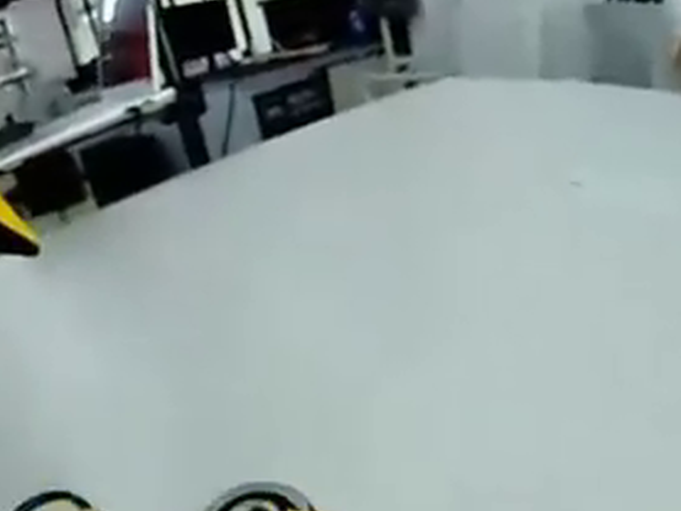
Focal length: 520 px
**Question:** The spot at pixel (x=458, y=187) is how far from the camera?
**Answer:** 459 millimeters

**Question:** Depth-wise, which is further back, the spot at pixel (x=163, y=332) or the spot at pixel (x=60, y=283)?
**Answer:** the spot at pixel (x=60, y=283)

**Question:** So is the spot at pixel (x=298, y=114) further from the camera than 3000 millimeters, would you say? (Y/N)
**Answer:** N

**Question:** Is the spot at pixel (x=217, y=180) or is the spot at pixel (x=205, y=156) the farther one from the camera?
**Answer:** the spot at pixel (x=205, y=156)

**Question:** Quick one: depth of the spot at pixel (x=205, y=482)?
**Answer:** 200 millimeters

